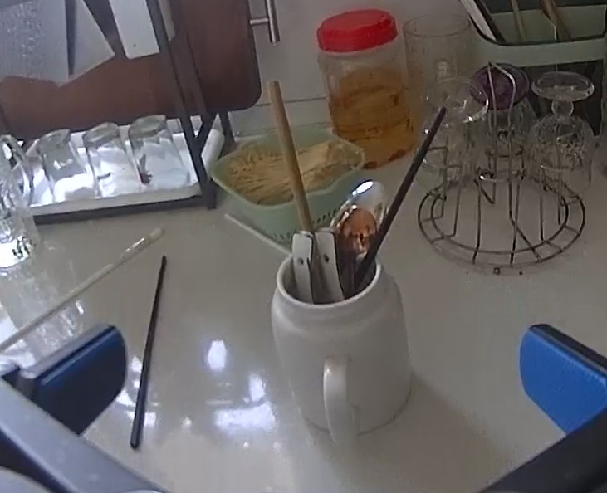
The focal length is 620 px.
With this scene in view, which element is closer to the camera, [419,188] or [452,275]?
[452,275]

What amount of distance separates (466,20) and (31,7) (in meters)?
0.479

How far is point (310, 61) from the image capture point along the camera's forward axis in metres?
0.759

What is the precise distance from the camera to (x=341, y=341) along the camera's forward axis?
37.4 cm

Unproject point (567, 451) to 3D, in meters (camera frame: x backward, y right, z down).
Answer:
(-0.069, 0.032, 0.026)

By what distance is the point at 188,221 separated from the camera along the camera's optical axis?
2.270 feet

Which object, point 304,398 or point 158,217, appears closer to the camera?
point 304,398

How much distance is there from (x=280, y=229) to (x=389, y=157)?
7.44 inches

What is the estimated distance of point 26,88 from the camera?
0.726 m

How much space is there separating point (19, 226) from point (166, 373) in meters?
0.309

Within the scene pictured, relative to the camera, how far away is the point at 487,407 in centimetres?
42.8

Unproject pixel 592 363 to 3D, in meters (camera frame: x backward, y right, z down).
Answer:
(-0.100, 0.051, 0.022)

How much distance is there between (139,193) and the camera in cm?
72.0

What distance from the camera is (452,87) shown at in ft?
2.020

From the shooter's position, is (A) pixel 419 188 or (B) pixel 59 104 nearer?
(A) pixel 419 188

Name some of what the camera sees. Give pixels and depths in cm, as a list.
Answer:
- black chopstick (148, 352): 53.4 cm
- white mug (340, 343): 37.4 cm

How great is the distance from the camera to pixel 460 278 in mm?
542

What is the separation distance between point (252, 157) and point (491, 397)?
0.374 metres
